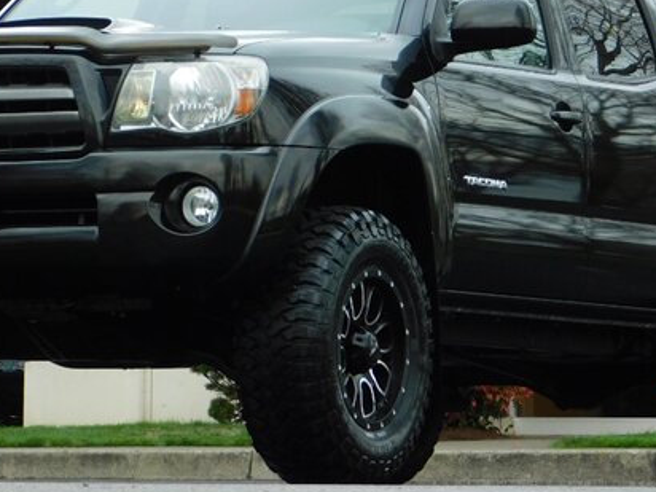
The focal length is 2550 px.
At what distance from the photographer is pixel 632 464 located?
1347 centimetres

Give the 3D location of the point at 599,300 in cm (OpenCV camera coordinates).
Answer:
(94, 19, 888)

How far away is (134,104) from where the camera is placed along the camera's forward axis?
24.1ft

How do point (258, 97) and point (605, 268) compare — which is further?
point (605, 268)

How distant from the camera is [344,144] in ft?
24.4

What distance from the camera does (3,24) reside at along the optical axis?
8.48 m

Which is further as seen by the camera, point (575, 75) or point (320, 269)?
point (575, 75)

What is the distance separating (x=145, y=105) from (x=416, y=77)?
99 centimetres

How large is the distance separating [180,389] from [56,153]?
12.1 metres

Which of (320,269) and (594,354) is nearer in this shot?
(320,269)

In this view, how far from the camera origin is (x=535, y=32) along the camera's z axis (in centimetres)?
830

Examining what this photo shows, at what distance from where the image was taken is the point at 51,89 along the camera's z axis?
7.42 meters

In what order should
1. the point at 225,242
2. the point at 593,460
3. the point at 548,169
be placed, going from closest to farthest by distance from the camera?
the point at 225,242
the point at 548,169
the point at 593,460

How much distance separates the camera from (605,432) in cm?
1897

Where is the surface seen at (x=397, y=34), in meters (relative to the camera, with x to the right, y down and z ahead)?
(0.22, -0.67, 8.06)

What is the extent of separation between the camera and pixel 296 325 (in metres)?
7.25

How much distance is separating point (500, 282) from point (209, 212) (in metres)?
1.44

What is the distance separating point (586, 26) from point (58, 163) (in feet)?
8.86

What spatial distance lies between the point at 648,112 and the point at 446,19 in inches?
52.9

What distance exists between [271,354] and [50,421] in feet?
41.4

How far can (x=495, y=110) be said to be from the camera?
27.4 ft

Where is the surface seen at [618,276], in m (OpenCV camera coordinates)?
(1.02, 0.11, 8.94)

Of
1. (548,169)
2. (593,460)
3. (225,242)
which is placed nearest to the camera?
(225,242)
